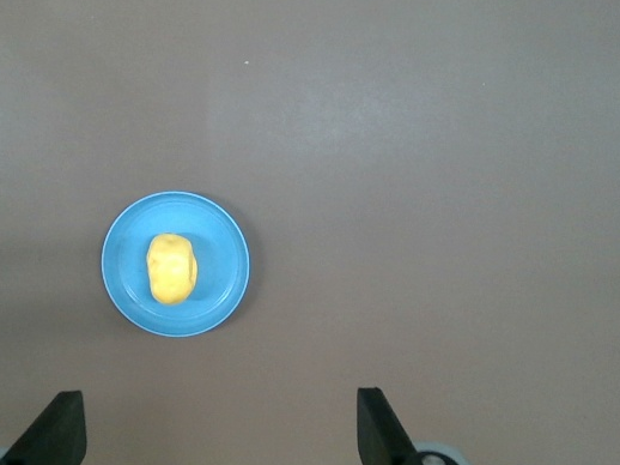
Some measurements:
Operator: Tell me which is smaller in real life, the blue plate at (189,215) or the yellow potato.
A) the yellow potato B) the blue plate
Robot: A) the yellow potato
Operator: Should the blue plate at (189,215) be slid right or left to be centred horizontally, assuming the camera doesn't move?
A) left B) right
Robot: B) right
Operator: Which way sideways should the yellow potato move so that it sits halfway across the photo horizontally?
A) left B) right
Robot: B) right
